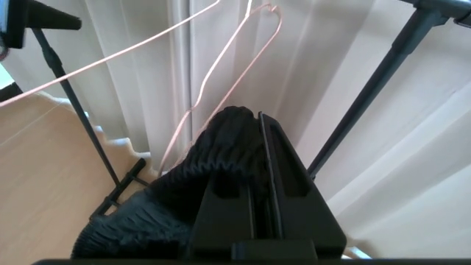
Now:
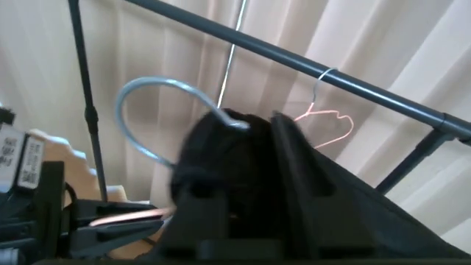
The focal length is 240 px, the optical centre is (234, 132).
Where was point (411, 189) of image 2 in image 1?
[417, 121]
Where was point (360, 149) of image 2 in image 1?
[354, 75]
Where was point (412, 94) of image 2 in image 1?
out of view
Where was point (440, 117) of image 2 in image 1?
out of view
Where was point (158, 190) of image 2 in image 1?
[156, 139]
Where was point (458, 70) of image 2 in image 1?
out of view
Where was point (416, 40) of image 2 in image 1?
out of view
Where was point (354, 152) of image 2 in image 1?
[346, 80]
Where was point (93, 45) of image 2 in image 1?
out of view
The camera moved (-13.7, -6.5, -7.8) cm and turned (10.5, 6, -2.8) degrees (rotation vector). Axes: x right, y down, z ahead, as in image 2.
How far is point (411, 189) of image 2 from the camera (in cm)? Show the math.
In image 1: (417, 121)
Lens distortion: small
Corrected for the turn = (417, 121) rotated by (-10.5, -6, 2.8) degrees = (381, 172)
Parallax in x = 381 − 411 = -30 px
Pixels from centre = 381 − 234 = 147 px
Depth = (focal length × move right − pixels from centre × move ahead) / parallax = (240 × (-13.7) − 147 × (-7.8)) / (-30) = (-3288 − (-1146.6)) / (-30) = -2141.4 / (-30) = 71.4 cm
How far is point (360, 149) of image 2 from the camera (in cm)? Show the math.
In image 1: (354, 75)
Lens distortion: small
Corrected for the turn = (354, 75) rotated by (-10.5, -6, 2.8) degrees = (323, 126)
Parallax in x = 323 − 360 = -37 px
Pixels from centre = 323 − 234 = 89 px
Depth = (focal length × move right − pixels from centre × move ahead) / parallax = (240 × (-13.7) − 89 × (-7.8)) / (-37) = (-3288 − (-694.2)) / (-37) = -2593.8 / (-37) = 70.1 cm
